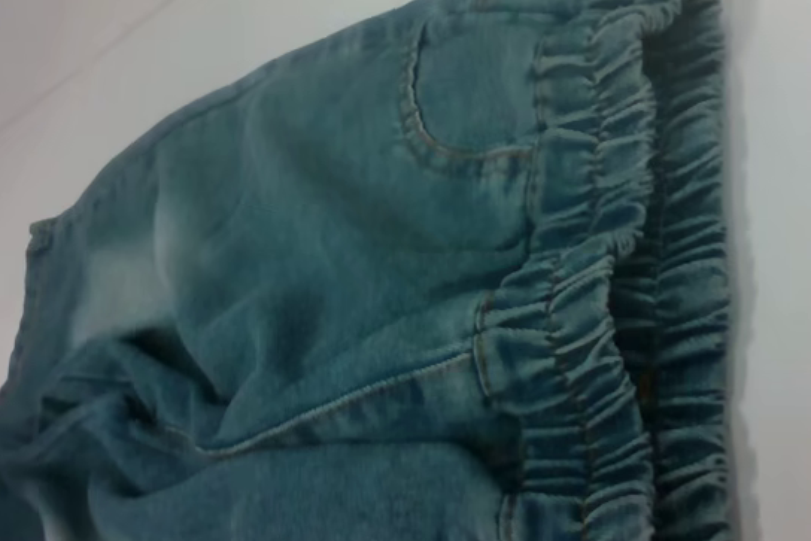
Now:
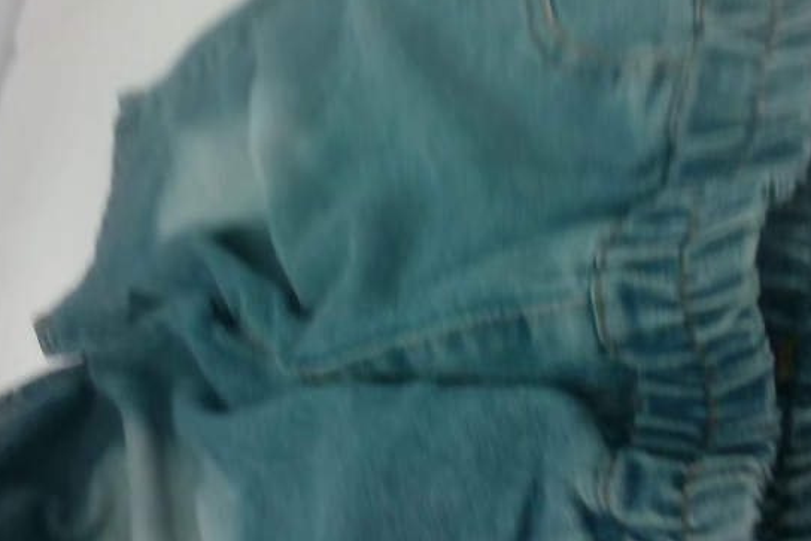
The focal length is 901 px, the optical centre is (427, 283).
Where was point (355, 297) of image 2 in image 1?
[257, 385]
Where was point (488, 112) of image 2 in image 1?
[373, 209]
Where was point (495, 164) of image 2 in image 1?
[380, 256]
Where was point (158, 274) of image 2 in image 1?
[75, 374]
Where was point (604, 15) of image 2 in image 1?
[468, 122]
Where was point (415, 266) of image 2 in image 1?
[311, 353]
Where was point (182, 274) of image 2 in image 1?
[98, 373]
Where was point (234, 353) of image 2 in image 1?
[149, 447]
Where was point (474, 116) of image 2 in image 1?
[362, 213]
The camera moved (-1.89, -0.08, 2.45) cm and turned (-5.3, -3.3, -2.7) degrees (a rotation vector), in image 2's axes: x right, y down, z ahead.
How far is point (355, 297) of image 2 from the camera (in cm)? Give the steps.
Match in image 1: (257, 385)
Lens distortion: small
With the camera's turn undone = (257, 385) rotated by (5.3, 3.3, 2.7) degrees = (308, 294)
Parallax in x = 308 − 355 = -47 px
Pixels from centre = 308 − 427 = -119 px
Depth = (focal length × move right − pixels from centre × move ahead) / parallax = (901 × (-1.89) − (-119) × 2.45) / (-47) = (-1702.89 − (-291.55)) / (-47) = -1411.34 / (-47) = 30.0 cm
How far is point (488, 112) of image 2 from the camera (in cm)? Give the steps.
Match in image 1: (373, 209)
Lens distortion: small
With the camera's turn undone = (373, 209) rotated by (5.3, 3.3, 2.7) degrees = (430, 123)
Parallax in x = 430 − 488 = -58 px
Pixels from centre = 430 − 427 = 3 px
Depth = (focal length × move right − pixels from centre × move ahead) / parallax = (901 × (-1.89) − 3 × 2.45) / (-58) = (-1702.89 − 7.35) / (-58) = -1710.24 / (-58) = 29.5 cm
